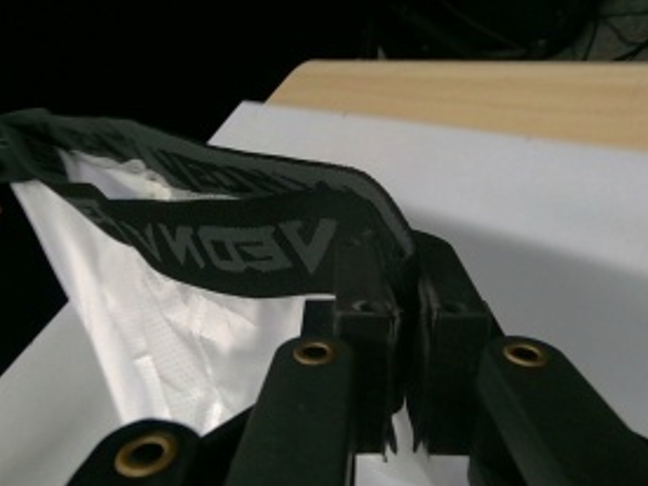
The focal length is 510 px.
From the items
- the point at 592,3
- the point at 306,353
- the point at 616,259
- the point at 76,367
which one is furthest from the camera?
the point at 592,3

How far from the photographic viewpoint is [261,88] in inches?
42.06

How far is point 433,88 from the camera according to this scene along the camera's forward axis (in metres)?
0.475

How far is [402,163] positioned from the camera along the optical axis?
40.5cm

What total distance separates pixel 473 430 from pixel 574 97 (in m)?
0.367

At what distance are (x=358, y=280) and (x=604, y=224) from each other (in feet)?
0.800

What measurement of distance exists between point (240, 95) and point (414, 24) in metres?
0.528

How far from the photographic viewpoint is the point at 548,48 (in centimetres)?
123.0

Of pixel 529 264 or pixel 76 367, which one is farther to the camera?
pixel 76 367

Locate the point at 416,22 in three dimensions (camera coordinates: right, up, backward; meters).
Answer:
(0.236, 0.561, -1.275)

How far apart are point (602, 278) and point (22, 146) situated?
0.317 meters

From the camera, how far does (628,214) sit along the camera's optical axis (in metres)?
0.275

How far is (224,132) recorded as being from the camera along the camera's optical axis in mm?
628

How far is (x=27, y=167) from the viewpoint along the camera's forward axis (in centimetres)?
28.1

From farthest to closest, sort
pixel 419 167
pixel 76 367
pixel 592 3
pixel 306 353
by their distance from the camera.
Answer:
pixel 592 3
pixel 76 367
pixel 419 167
pixel 306 353

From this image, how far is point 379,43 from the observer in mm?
1258

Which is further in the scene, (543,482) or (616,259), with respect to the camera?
(616,259)

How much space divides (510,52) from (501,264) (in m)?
1.142

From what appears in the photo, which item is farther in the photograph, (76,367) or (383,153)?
(76,367)

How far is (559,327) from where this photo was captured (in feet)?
0.854

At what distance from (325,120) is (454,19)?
923 mm

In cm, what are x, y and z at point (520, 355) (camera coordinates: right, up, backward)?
(2.7, -1.5, -7.0)

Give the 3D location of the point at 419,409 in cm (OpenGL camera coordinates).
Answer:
(1.5, -2.6, -8.0)
